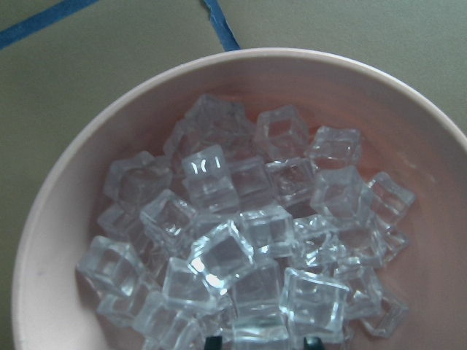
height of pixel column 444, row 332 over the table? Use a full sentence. Relative to the table, the height of pixel column 444, row 332 is 7 centimeters.
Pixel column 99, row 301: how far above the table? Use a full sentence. Relative to the table, the height of pixel column 99, row 301 is 5 centimeters.
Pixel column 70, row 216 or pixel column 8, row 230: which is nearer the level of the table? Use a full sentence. Of pixel column 70, row 216 and pixel column 8, row 230, pixel column 8, row 230 is lower.
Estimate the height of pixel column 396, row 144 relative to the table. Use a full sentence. Pixel column 396, row 144 is 7 centimeters above the table.
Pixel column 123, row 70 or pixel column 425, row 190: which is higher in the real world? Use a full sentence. The one that's higher is pixel column 425, row 190.
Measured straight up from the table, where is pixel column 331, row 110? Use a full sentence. Pixel column 331, row 110 is 6 centimeters above the table.
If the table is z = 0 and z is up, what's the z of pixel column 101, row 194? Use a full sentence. Pixel column 101, row 194 is 6 centimeters above the table.
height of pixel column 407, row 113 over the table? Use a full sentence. Relative to the table, the height of pixel column 407, row 113 is 9 centimeters.
